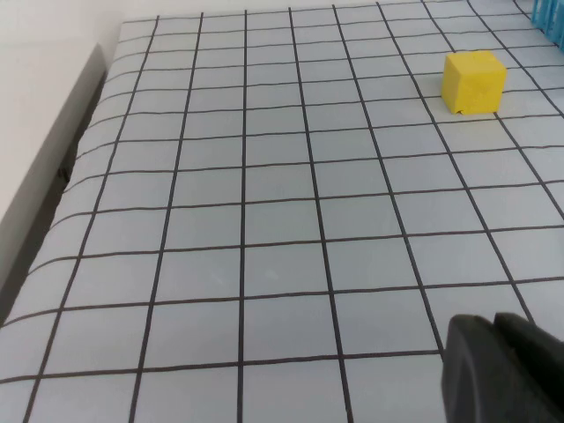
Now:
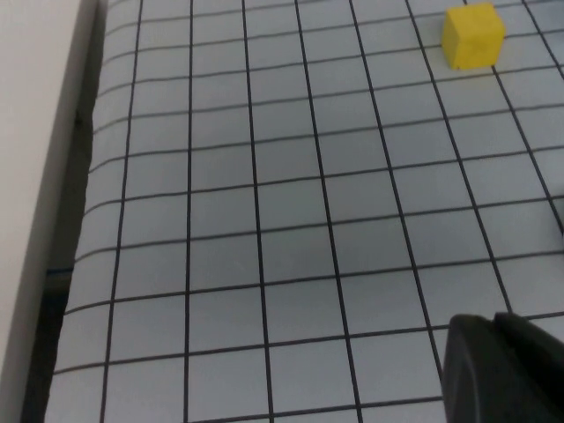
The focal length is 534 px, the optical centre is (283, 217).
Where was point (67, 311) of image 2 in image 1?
[8, 322]
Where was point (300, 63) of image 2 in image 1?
[299, 105]
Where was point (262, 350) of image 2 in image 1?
[234, 368]
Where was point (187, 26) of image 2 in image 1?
[188, 75]
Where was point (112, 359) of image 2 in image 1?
[47, 372]
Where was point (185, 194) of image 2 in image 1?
[164, 210]
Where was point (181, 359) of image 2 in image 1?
[133, 375]
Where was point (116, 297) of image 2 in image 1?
[66, 306]
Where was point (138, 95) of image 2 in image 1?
[128, 126]
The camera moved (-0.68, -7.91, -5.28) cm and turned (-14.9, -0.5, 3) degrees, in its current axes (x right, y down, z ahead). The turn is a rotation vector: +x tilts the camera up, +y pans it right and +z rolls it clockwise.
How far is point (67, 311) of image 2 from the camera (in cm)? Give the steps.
Same point in image 1: (8, 322)
Lens distortion: small
Without the rotation = (8, 322) rotated by (14.9, 0.5, -3) degrees = (21, 195)
Parallax in y = 195 − 311 = -116 px
Pixels from centre = 195 − 217 = -22 px
Depth = (focal length × move down − pixels from centre × move ahead) ÷ parallax = (534 × (-7.91) − (-22) × (-5.28)) ÷ (-116) = (-4223.94 − 116.16) ÷ (-116) = -4340.1 ÷ (-116) = 37.4 cm
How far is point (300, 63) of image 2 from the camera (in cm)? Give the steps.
Same point in image 1: (299, 105)
Lens distortion: small
Without the rotation = (299, 105) rotated by (14.9, 0.5, -3) degrees = (295, -53)
Parallax in y = -53 − 63 = -116 px
Pixels from centre = -53 − 217 = -270 px
Depth = (focal length × move down − pixels from centre × move ahead) ÷ parallax = (534 × (-7.91) − (-270) × (-5.28)) ÷ (-116) = (-4223.94 − 1425.6) ÷ (-116) = -5649.54 ÷ (-116) = 48.7 cm
